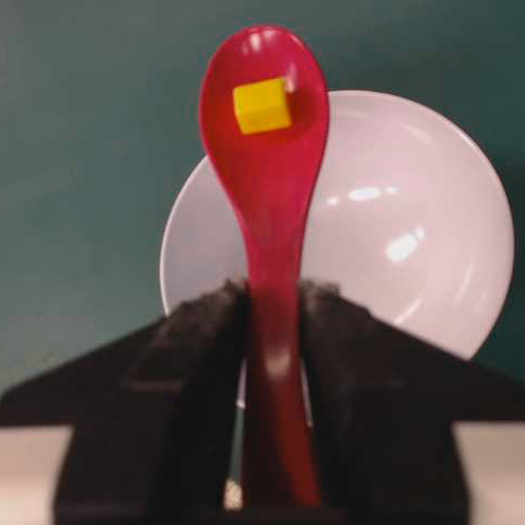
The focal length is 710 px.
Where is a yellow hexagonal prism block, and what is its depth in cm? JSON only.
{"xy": [261, 106], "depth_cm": 17.4}
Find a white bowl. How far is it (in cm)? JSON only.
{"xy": [418, 219], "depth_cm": 34.9}
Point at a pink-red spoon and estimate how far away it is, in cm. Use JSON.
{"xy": [266, 164], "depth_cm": 17.6}
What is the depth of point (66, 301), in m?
0.410
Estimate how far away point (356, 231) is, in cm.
36.5
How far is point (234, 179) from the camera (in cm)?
17.6
